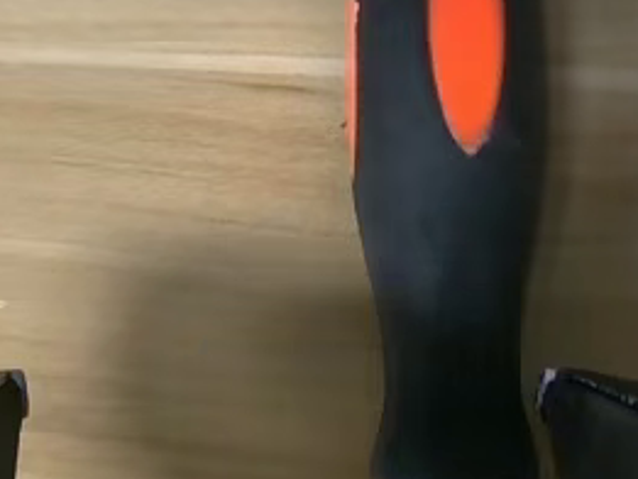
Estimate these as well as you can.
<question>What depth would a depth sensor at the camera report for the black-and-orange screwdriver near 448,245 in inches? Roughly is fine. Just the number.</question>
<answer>5</answer>
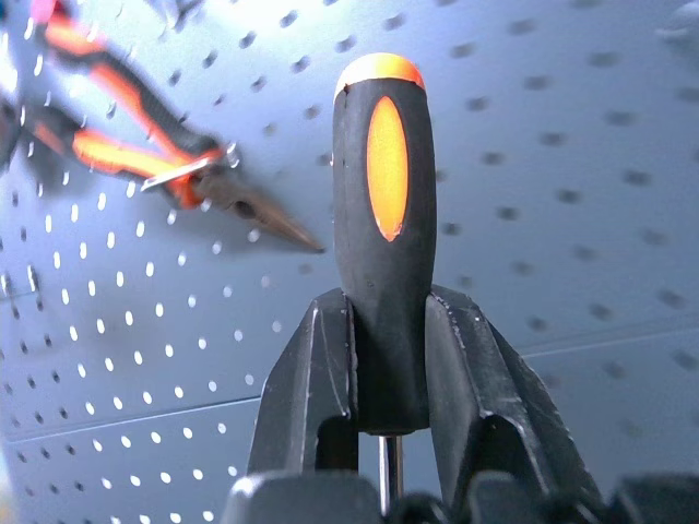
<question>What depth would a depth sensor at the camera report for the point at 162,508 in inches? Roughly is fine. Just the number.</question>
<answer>10</answer>
